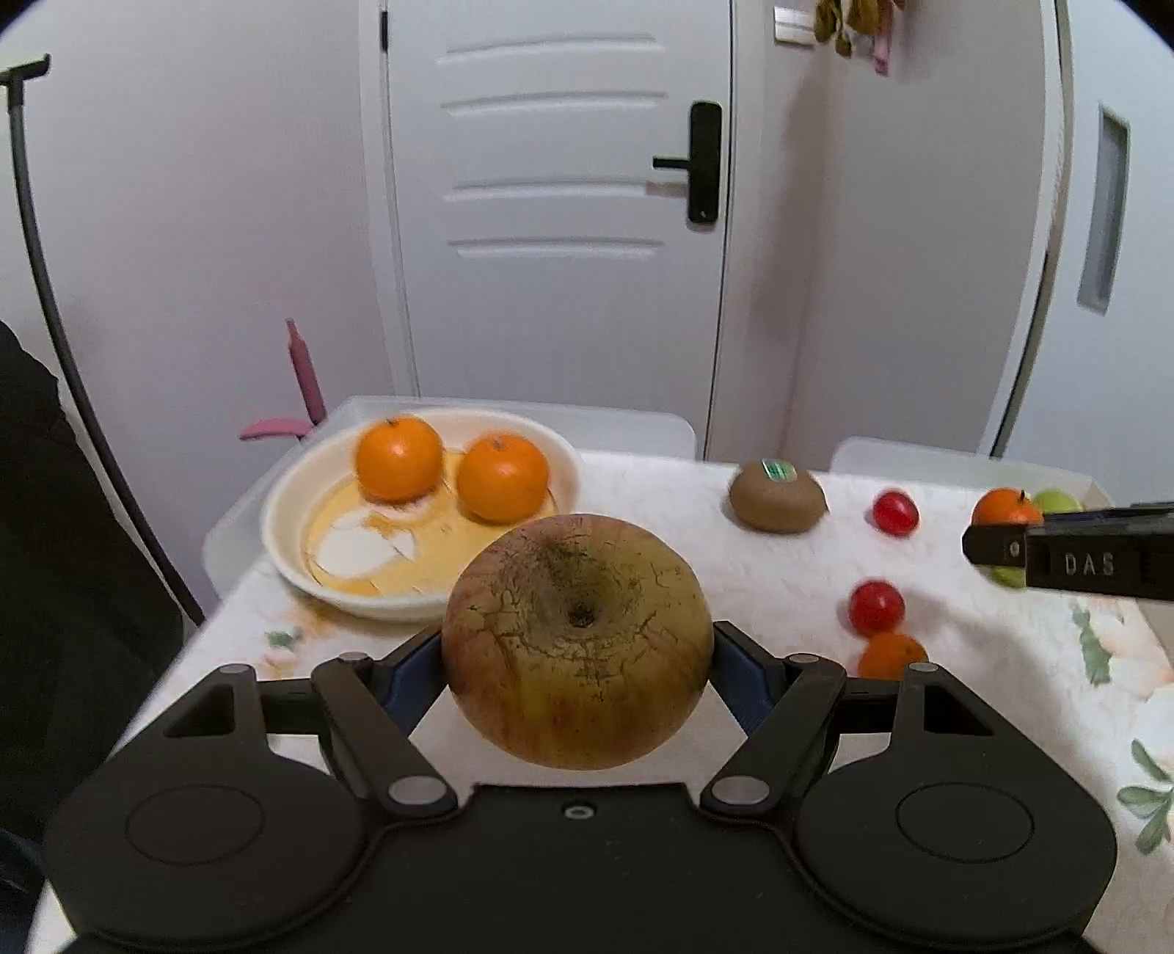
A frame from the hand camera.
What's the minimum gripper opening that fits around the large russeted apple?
6.4 centimeters

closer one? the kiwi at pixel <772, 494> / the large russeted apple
the large russeted apple

